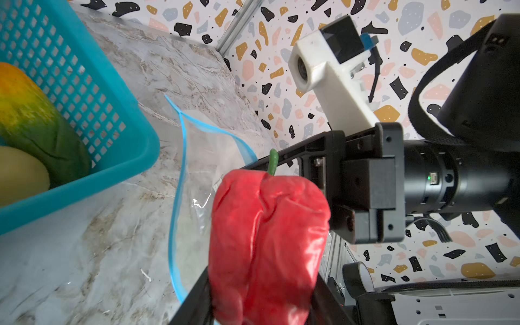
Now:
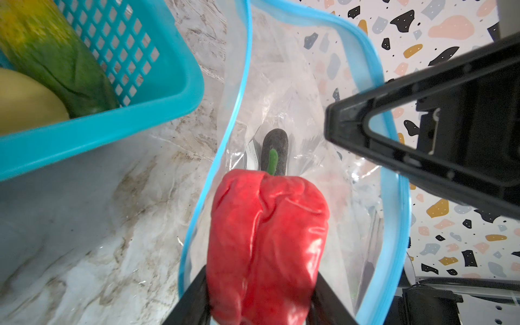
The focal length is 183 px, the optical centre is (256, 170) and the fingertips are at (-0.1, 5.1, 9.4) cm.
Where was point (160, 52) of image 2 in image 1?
[126, 125]
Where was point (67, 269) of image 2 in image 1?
[37, 304]
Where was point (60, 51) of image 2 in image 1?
[45, 127]
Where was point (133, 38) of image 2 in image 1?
[105, 114]
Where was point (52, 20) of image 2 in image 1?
[40, 105]
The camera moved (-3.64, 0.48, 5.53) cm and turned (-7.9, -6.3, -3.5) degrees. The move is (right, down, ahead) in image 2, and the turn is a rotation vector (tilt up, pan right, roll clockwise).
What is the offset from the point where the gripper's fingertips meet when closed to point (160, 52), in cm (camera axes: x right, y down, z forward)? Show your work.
Match in image 1: (126, 125)
Lens distortion: small, but non-square pixels can throw off triangulation
Estimated depth ≈ 13.3 cm
Right of the camera ≈ -7.0 cm
Down from the camera ≈ -8.1 cm
Offset = (right, down, depth) − fingertips = (-7.0, -8.1, 13.3) − (-0.1, 5.1, 9.4) = (-6.9, -13.2, 3.9) cm
Between the fingers? no
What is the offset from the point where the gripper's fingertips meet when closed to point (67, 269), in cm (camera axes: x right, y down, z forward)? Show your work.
Match in image 1: (37, 304)
Lens distortion: small, but non-square pixels can throw off triangulation
Estimated depth ≈ 13.5 cm
Right of the camera ≈ -14.0 cm
Down from the camera ≈ 6.7 cm
Offset = (right, down, depth) − fingertips = (-14.0, 6.7, 13.5) − (-0.1, 5.1, 9.4) = (-13.9, 1.6, 4.1) cm
Between the fingers? no
